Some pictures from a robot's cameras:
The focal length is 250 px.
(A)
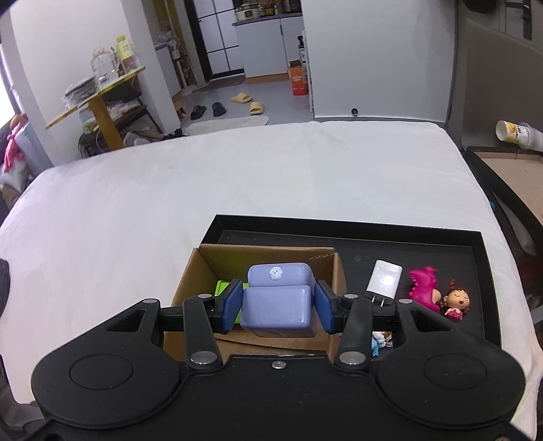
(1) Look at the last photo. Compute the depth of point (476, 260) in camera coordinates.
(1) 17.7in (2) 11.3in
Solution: (2) 11.3in
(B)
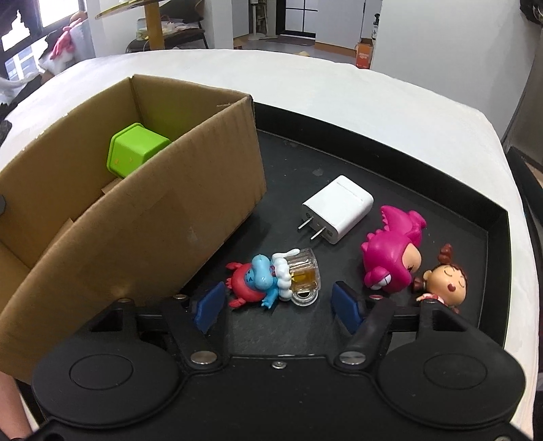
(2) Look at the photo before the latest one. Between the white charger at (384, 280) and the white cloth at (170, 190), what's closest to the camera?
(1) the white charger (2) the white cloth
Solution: (1) the white charger
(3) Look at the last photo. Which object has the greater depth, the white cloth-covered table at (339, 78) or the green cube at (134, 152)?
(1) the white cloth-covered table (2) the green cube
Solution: (1) the white cloth-covered table
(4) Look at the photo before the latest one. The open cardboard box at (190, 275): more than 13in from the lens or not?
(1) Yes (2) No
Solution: (2) No
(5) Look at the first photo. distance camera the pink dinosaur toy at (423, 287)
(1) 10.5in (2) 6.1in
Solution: (1) 10.5in
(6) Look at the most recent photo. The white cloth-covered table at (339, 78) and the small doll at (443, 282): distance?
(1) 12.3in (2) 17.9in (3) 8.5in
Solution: (2) 17.9in
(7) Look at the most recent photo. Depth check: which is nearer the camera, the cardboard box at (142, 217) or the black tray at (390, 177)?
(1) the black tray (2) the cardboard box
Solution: (2) the cardboard box
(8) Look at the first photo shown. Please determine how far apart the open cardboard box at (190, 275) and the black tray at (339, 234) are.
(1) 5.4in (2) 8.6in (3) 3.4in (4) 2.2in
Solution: (2) 8.6in
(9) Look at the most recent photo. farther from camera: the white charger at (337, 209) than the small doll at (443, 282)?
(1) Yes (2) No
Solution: (1) Yes
